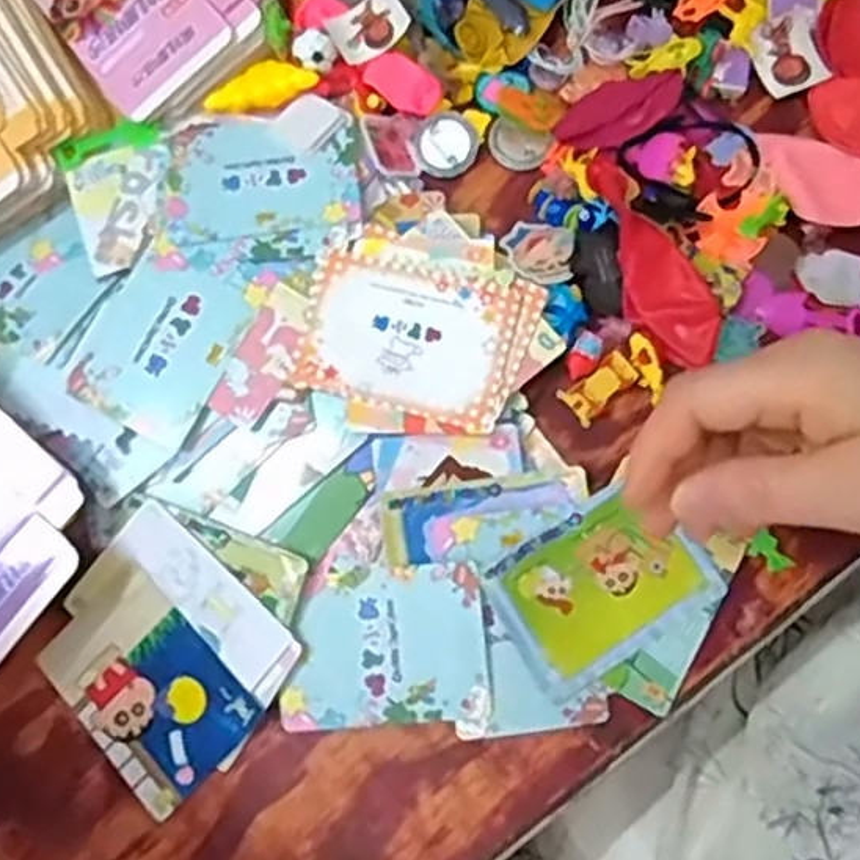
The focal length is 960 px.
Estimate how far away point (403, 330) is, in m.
0.411
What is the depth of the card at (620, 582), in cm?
39.4
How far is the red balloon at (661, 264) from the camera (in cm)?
42.1
